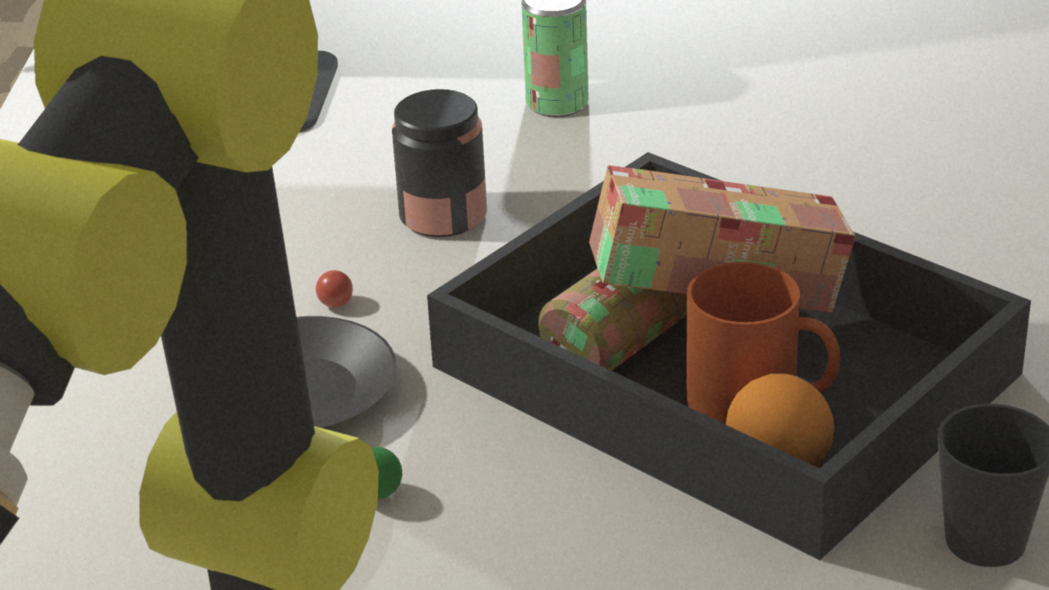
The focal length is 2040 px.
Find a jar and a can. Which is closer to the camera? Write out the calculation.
Jar: at (439, 162), depth ~ 188.0 cm
Can: at (555, 56), depth ~ 207.2 cm
Depths: 188.0 < 207.2
Closer to the camera: jar
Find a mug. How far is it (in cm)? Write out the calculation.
Location: (745, 344)
Edges: (687, 342), (837, 342)
Size in pixels = 837 - 687 = 150 px
True size ~ 11.9 cm
Depth = focal length * true size / size in pixels = 2040 * 11.9 / 150 = 161.8 cm
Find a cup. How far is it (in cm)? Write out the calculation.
Location: (986, 500)
Edges: (993, 404), (993, 566)
Size in pixels = 566 - 404 = 162 px
True size ~ 12.0 cm
Depth = focal length * true size / size in pixels = 2040 * 12.0 / 162 = 151.1 cm
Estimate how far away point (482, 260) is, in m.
1.759
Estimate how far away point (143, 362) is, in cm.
178.3
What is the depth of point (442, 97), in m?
1.913
